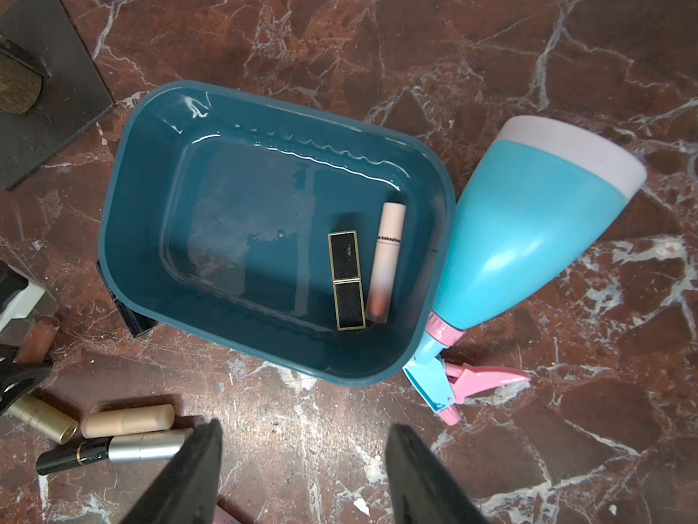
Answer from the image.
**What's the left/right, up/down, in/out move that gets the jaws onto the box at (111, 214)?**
14.6 cm to the left, 0.3 cm up, 16.9 cm forward.

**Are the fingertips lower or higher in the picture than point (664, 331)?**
Lower.

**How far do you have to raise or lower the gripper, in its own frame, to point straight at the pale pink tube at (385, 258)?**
3.1 cm down.

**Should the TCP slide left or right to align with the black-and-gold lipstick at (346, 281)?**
Right.

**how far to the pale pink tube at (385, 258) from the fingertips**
About 18.4 cm.

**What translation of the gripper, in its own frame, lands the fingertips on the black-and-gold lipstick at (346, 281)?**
3.4 cm to the right, 4.7 cm down, 16.3 cm forward.

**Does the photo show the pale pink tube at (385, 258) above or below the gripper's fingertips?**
Above.

